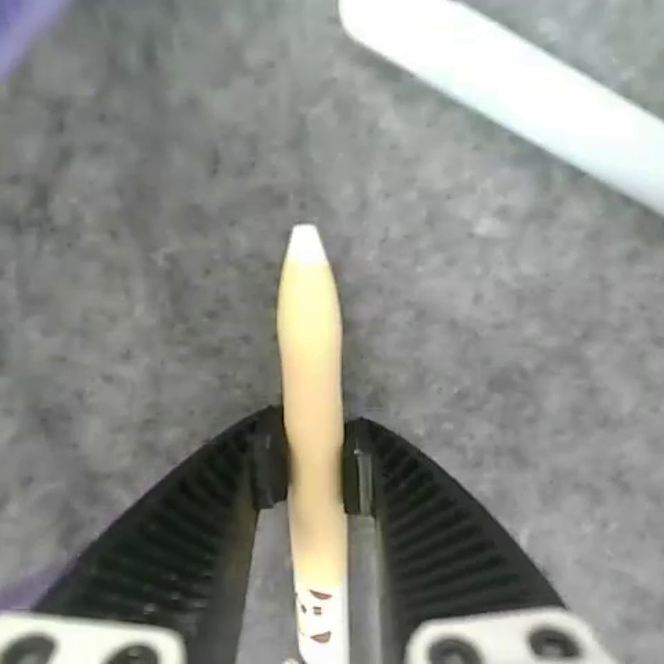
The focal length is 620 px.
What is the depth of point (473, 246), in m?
0.113
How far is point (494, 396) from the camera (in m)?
0.123
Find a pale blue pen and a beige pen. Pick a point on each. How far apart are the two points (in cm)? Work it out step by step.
Pale blue pen: at (566, 111), depth ≈ 10.2 cm
Beige pen: at (310, 331), depth ≈ 10.6 cm
Gap in the image plane ≈ 5.5 cm
Depth gap = 10.6 - 10.2 = 0.4 cm
Straight-line distance = sqrt(gap in the image plane^2 + depth gap^2) = sqrt(5.5^2 + 0.4^2) = 5.5 cm
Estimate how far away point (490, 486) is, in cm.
12.9
